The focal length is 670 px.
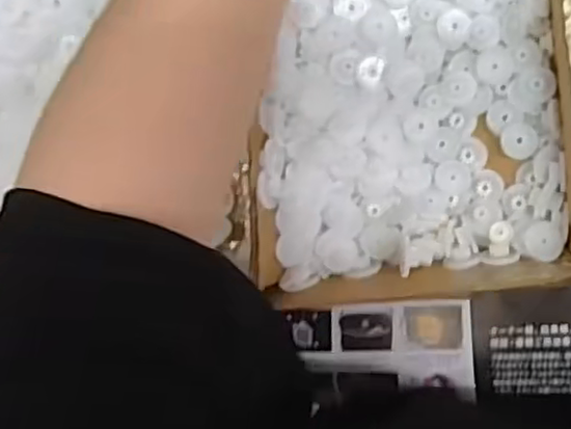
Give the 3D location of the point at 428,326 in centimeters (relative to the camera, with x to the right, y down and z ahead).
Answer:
(8.4, 6.5, 39.5)

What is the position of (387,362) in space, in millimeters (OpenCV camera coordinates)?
(61, 84, 402)

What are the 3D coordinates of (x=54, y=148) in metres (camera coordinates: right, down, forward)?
(-0.089, -0.028, 0.292)

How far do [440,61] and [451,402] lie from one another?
0.193 metres

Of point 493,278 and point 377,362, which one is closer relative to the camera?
point 493,278

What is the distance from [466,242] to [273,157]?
0.383 feet

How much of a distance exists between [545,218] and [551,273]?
0.033 m

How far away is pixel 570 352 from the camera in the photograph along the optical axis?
1.192 ft

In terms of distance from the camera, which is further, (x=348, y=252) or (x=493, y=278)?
(x=348, y=252)

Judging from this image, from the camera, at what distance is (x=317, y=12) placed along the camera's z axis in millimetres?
371

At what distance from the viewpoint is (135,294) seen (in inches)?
10.56

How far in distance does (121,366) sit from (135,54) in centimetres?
11.8

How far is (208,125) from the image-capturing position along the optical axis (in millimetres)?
300

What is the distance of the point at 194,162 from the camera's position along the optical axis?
0.300 metres

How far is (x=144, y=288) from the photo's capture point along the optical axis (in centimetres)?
27.2

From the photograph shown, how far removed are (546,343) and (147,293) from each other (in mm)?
220

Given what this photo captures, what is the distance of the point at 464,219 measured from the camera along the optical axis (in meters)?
0.366

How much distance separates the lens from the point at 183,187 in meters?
0.300

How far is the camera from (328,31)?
0.376 m

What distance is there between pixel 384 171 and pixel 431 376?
0.120m
